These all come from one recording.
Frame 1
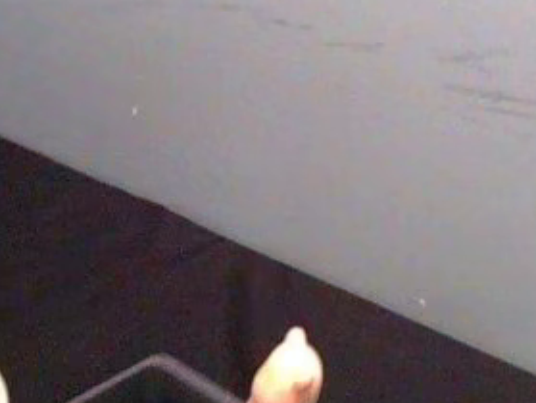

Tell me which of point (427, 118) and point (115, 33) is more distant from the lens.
Point (115, 33).
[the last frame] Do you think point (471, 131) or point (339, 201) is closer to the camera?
Closer: point (471, 131)
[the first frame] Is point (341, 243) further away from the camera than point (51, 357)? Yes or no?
yes
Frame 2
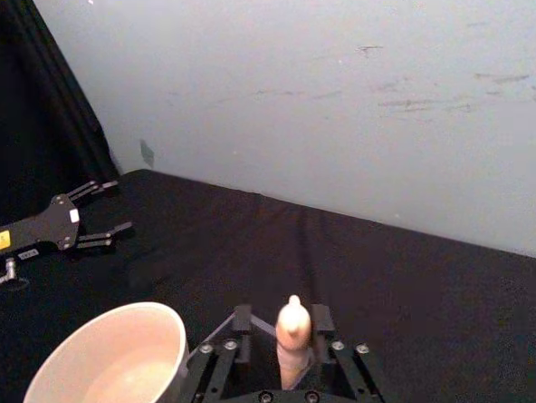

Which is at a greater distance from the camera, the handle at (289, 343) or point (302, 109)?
Looks like point (302, 109).
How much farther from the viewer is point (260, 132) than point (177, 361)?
by 28.4 cm
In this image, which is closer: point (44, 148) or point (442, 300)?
Point (442, 300) is closer to the camera.
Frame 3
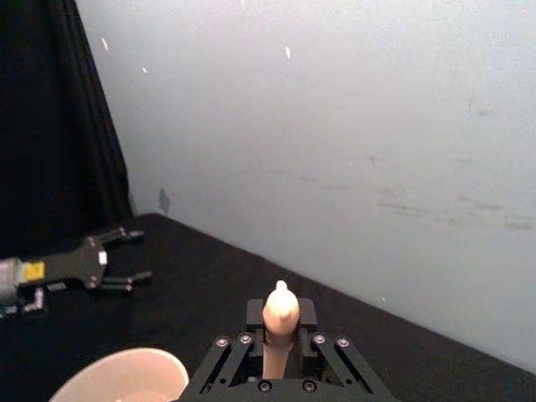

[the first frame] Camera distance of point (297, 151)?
Its depth is about 54.5 cm.
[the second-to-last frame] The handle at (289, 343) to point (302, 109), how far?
Just about 37.0 cm.
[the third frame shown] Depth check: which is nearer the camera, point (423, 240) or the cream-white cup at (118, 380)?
Going with the cream-white cup at (118, 380).
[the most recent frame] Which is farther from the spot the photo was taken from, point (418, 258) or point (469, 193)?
point (418, 258)
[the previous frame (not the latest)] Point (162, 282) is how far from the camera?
Roughly 47.4 cm from the viewpoint.
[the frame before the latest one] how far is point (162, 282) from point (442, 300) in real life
~33.6 cm
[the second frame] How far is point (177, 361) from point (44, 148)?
Roughly 88.7 cm in a straight line.
